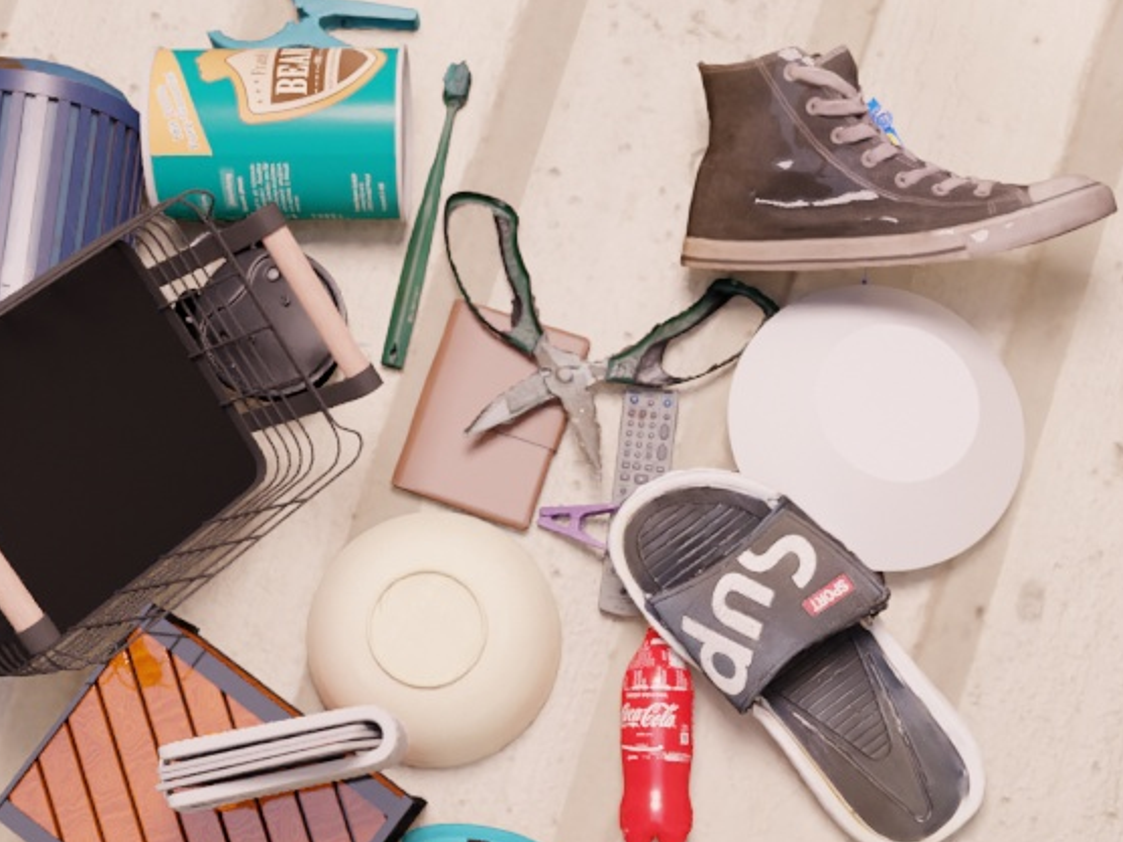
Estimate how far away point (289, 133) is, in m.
1.02
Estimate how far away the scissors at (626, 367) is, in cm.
108.6
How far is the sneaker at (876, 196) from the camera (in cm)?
102.3
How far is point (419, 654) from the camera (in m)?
1.01
